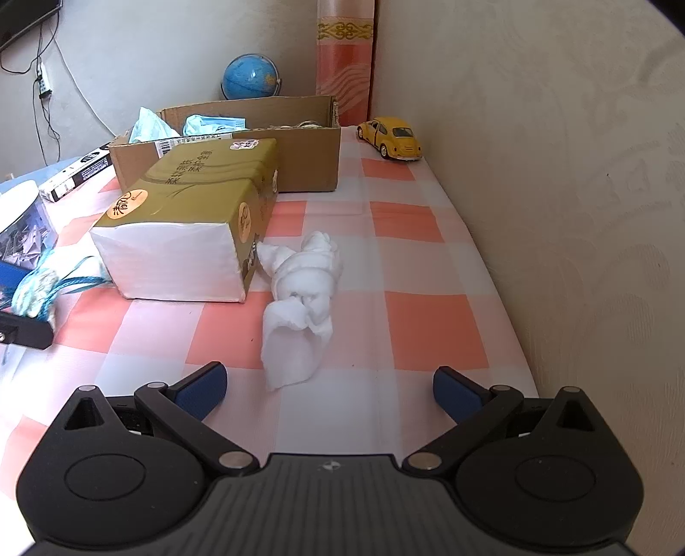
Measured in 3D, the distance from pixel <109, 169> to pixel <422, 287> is 464 mm.
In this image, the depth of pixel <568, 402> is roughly 70 mm.
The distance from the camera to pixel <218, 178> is 179 mm.
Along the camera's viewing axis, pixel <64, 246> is 227 mm out.
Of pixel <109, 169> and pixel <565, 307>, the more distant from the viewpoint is pixel <109, 169>.
